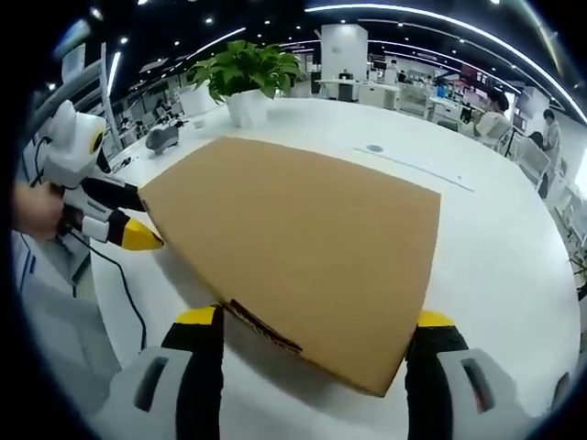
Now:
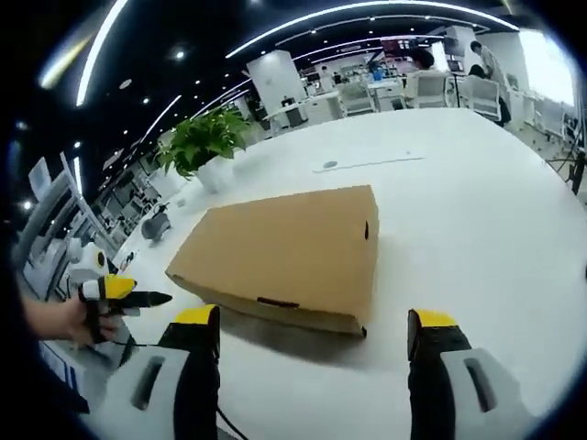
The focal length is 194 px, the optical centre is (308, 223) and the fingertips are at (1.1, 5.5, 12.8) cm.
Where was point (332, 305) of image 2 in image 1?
[345, 367]
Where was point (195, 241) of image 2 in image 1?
[186, 165]
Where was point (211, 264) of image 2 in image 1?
[188, 205]
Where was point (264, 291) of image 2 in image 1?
[247, 294]
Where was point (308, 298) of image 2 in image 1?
[313, 340]
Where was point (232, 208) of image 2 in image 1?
[250, 143]
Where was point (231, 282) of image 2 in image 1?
[202, 249]
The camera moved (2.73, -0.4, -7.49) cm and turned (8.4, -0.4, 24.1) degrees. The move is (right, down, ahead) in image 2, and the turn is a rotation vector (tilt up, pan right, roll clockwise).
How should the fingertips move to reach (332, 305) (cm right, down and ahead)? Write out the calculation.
In image 1: (345, 367)
Lens distortion: too large to triangulate
Depth by eye ≈ 12.4 cm
Right of the camera ≈ 1.7 cm
Down from the camera ≈ 5.6 cm
From the fingertips = (right, down, depth) - fingertips = (1.7, 5.6, 12.4) - (1.1, 5.5, 12.8) = (0.6, 0.1, -0.4) cm
Is that point where the fingertips would close? yes
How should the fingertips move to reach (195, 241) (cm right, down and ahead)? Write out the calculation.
In image 1: (186, 165)
Lens distortion: too large to triangulate
Depth by eye ≈ 26.9 cm
Right of the camera ≈ -17.9 cm
Down from the camera ≈ 2.9 cm
From the fingertips = (right, down, depth) - fingertips = (-17.9, 2.9, 26.9) - (1.1, 5.5, 12.8) = (-19.0, -2.6, 14.1) cm
Is that point where the fingertips would close? no
